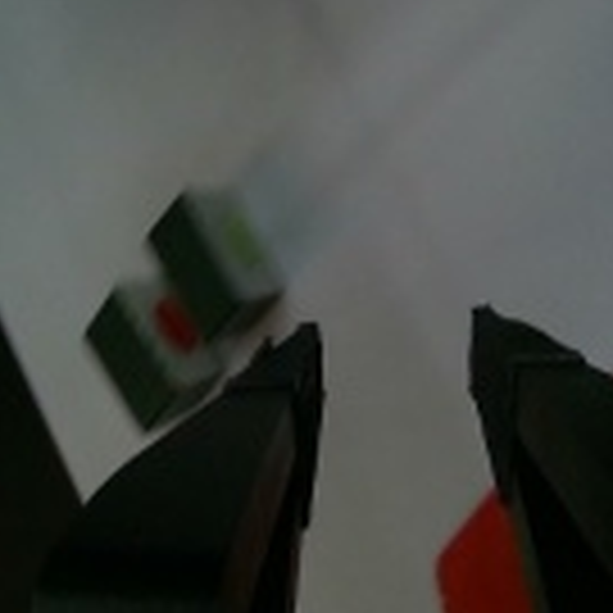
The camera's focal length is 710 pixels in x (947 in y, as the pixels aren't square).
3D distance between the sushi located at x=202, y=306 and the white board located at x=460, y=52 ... 113 millimeters
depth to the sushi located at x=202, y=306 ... 254 millimeters
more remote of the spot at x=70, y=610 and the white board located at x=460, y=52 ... the white board located at x=460, y=52
